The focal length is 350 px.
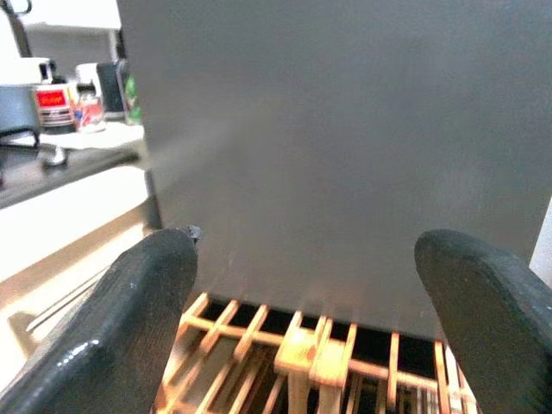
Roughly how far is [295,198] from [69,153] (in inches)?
13.97

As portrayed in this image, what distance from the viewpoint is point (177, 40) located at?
342 millimetres

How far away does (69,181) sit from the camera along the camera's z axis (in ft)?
1.392

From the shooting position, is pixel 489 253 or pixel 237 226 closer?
pixel 489 253

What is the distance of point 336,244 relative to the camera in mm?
382

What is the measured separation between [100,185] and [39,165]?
10.4 cm

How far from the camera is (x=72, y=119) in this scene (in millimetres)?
725

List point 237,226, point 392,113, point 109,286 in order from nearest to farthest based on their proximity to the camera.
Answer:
point 109,286, point 392,113, point 237,226

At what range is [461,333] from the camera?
0.081m

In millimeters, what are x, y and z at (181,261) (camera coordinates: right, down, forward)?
(-24, 13, 88)

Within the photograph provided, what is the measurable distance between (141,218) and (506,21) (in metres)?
0.431

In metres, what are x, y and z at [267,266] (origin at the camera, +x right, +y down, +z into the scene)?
(-0.012, 0.067, 0.424)

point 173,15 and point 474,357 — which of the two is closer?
point 474,357

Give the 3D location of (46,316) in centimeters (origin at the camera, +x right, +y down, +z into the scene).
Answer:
(-23.4, 10.6, 35.5)

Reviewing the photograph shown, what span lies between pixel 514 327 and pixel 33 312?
0.407 metres

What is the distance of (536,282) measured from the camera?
0.066 metres

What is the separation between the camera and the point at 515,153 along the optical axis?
0.963ft

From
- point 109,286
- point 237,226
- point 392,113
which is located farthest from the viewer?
point 237,226

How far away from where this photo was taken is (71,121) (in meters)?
0.723

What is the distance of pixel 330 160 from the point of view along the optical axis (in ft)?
1.128

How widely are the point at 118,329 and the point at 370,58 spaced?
0.974ft

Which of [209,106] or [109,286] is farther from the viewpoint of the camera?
[209,106]

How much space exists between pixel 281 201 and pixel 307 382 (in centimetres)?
19.7
